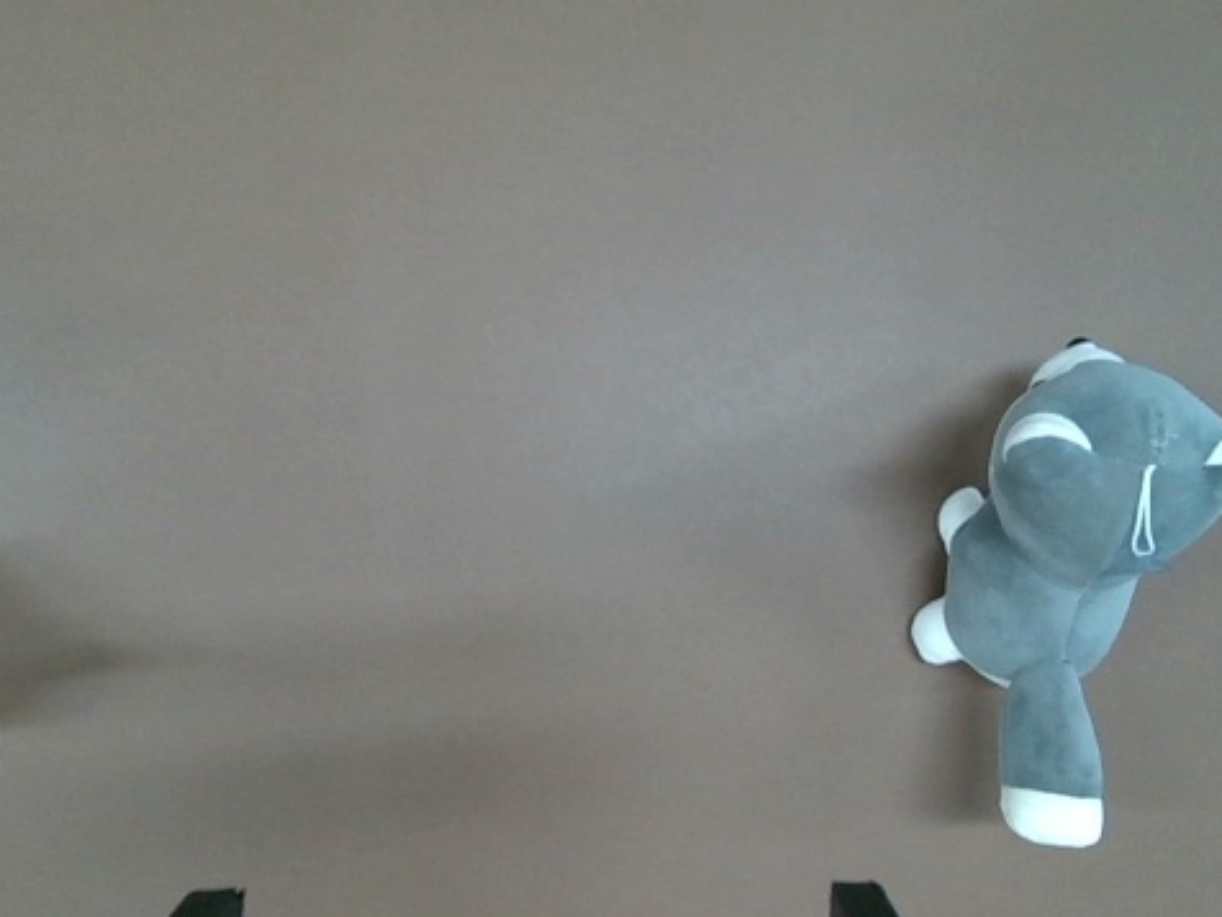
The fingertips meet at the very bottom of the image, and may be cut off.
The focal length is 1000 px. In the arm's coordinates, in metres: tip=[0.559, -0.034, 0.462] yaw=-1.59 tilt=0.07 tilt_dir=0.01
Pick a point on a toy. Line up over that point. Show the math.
Toy: pixel (1115, 471)
Spot straight below the gripper: (582, 604)
Error right in the picture ≈ 0.263 m
Error up in the picture ≈ 0.078 m
Picture right, in the arm's axes = (cos(yaw), sin(yaw)) = (cos(-1.59), sin(-1.59)) = (-0.019, -1.000)
Picture up, in the arm's axes = (-sin(yaw), cos(yaw)) = (1.000, -0.019)
Move = error right × picture right + error up × picture up = 0.263 × (-0.019, -1.000) + 0.078 × (1.000, -0.019) = (0.073, -0.264) m
Target = tip + move = (0.559, -0.034) + (0.073, -0.264) = (0.632, -0.298) m
Length of the move = √(0.073² + (-0.264)²) = 0.274 m
Lined up already (within 0.02 m)? 0.274 ≥ 0.02, so no
